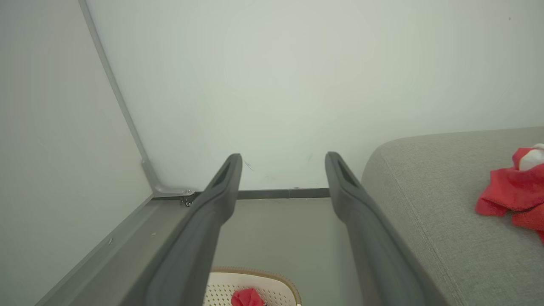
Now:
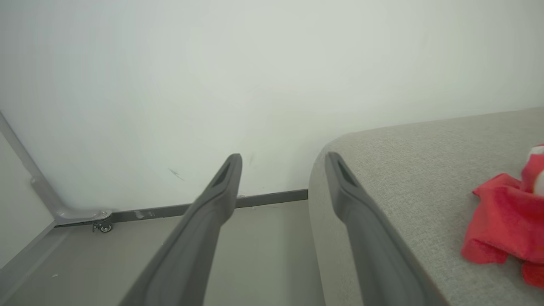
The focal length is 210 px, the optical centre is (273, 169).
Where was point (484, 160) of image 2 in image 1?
[508, 159]
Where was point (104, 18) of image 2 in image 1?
[214, 44]
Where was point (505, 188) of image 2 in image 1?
[504, 169]
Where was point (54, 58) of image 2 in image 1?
[172, 72]
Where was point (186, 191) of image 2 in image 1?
[253, 180]
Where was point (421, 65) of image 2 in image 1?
[473, 82]
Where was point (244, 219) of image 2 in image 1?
[299, 207]
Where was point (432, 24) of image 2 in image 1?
[484, 47]
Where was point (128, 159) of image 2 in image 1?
[213, 150]
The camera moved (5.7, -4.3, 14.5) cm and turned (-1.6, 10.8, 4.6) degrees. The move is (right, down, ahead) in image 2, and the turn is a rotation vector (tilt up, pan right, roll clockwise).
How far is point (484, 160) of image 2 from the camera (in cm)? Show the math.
Same point in image 1: (508, 159)
Lens distortion: too large to triangulate
Depth ≈ 24.8 cm
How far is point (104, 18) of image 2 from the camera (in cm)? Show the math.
Same point in image 1: (214, 44)
Lens distortion: too large to triangulate
Depth ≈ 49.2 cm
